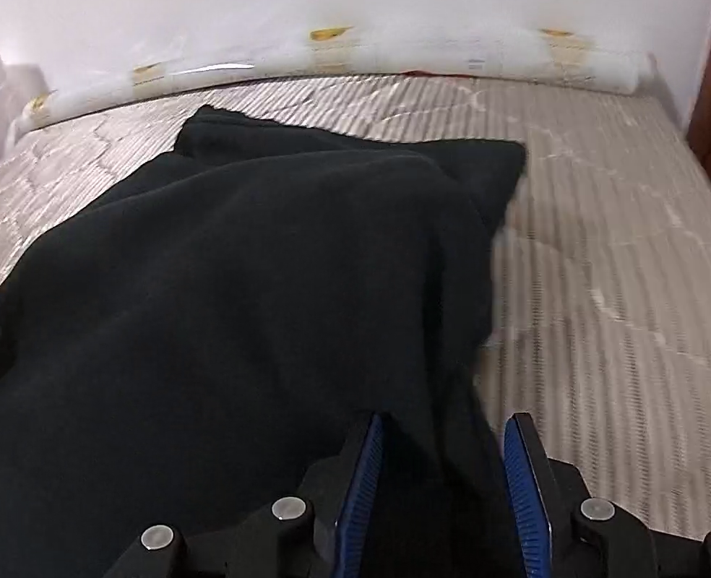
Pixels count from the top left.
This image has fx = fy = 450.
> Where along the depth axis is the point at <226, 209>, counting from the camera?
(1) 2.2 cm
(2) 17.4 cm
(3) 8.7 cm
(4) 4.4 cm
(2) 17.4 cm
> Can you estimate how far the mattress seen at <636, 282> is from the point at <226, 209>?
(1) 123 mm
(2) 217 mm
(2) 217 mm
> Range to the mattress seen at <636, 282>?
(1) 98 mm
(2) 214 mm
(2) 214 mm
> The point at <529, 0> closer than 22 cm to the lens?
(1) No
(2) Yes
(1) No
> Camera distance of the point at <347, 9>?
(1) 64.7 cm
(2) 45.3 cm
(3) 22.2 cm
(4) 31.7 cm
(2) 45.3 cm
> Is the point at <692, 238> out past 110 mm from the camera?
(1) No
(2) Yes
(2) Yes
